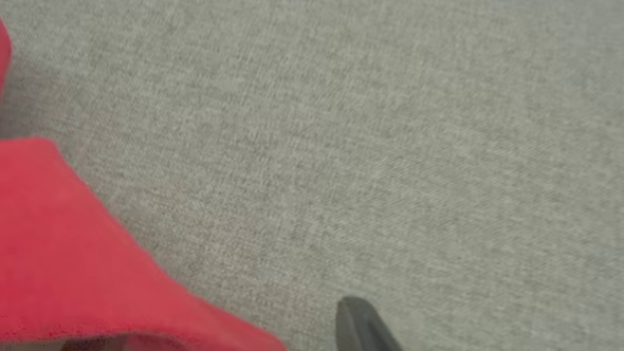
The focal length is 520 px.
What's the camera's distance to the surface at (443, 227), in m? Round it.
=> Around 0.14 metres.
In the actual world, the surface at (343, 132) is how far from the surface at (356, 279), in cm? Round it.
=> Roughly 4 centimetres in a straight line.
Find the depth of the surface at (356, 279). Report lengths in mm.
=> Roughly 129 millimetres from the viewpoint.
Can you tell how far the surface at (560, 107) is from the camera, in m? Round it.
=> 0.17 metres.
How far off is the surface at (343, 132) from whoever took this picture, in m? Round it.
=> I'd estimate 0.15 metres.
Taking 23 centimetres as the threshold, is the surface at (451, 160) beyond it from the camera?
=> No
